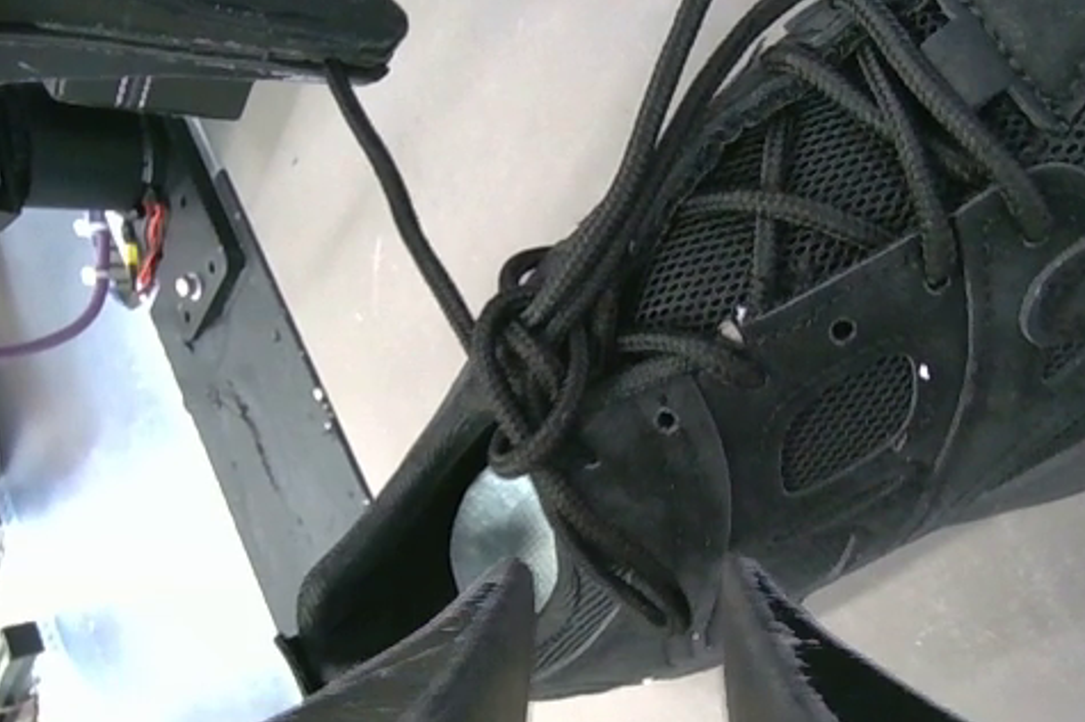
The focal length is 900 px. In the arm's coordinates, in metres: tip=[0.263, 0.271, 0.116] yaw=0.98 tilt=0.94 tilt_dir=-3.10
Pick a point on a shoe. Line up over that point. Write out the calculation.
Shoe: at (1031, 209)
Going straight down, the gripper lands at: (676, 558)
Gap right in the image ≈ 0.054 m
Gap up in the image ≈ 0.058 m
Image right, in the arm's axes = (cos(yaw), sin(yaw)) = (cos(0.98), sin(0.98)) = (0.557, 0.830)
Image up, in the arm's axes = (-sin(yaw), cos(yaw)) = (-0.830, 0.557)
Move = gap right × image right + gap up × image up = 0.054 × (0.557, 0.830) + 0.058 × (-0.830, 0.557) = (-0.018, 0.077) m
Goal = tip + move = (0.263, 0.271) + (-0.018, 0.077) = (0.245, 0.348) m
Distance to move = √((-0.018)² + 0.077²) = 0.079 m
Lined up already (within 0.02 m)? 0.079 ≥ 0.02, so no
